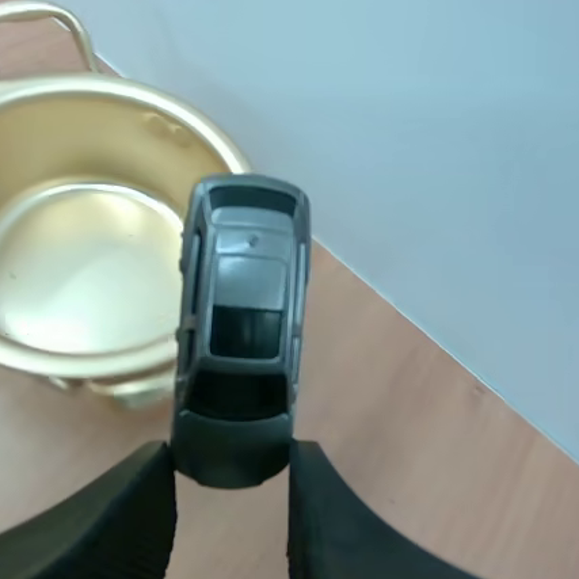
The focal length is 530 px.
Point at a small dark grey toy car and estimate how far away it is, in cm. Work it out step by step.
Pixel: (239, 328)
Edge pixels: (233, 485), (250, 174)
Span in pixels = sqrt((250 - 233)**2 + (485 - 174)**2) = 311 px
Real span ~ 6.6 cm
Depth = focal length * real span / span in pixels = 530 * 6.6 / 311 = 11.2 cm
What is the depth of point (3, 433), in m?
0.25
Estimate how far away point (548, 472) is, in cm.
32.5
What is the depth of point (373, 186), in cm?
28.8
